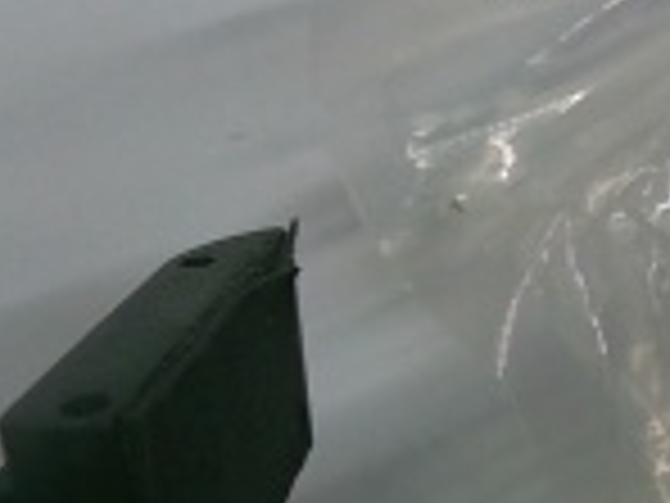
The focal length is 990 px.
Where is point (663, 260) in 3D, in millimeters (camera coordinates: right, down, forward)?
(46, 1, 133)

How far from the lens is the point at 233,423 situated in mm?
88

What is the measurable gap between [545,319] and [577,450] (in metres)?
0.018

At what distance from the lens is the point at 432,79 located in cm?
14.0

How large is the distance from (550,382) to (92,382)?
0.220ft

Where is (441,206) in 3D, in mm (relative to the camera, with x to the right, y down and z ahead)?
(15, -6, 134)

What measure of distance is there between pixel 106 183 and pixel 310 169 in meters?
0.024

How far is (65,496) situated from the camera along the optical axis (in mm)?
73

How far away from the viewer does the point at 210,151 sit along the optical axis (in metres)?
0.133

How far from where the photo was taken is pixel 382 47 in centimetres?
14.0

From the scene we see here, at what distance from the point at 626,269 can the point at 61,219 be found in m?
0.072

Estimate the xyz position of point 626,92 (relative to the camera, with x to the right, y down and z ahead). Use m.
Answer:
(0.043, -0.024, 0.142)

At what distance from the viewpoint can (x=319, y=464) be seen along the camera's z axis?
0.121 metres

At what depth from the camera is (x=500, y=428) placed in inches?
4.89

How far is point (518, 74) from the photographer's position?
0.462 ft

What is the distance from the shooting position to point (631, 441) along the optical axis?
4.90 inches

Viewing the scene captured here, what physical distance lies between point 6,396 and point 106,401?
5.2cm
